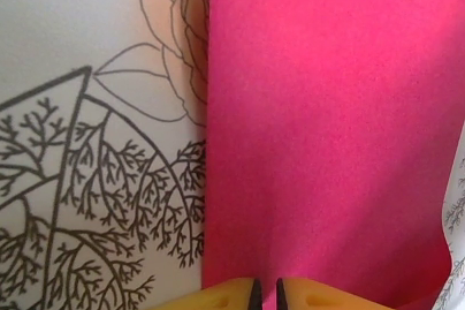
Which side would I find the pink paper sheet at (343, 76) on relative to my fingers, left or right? Right
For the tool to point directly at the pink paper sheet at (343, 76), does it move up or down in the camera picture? Up
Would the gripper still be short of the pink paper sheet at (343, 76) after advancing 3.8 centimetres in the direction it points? Nope
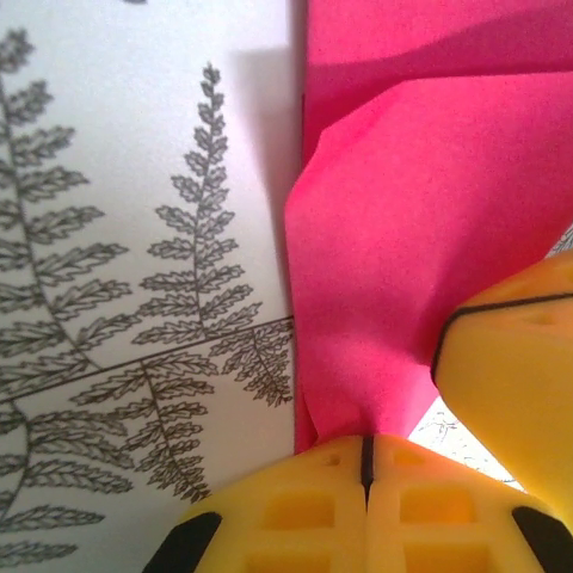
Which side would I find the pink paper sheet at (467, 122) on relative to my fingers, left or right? Right
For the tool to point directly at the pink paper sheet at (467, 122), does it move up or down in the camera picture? Up
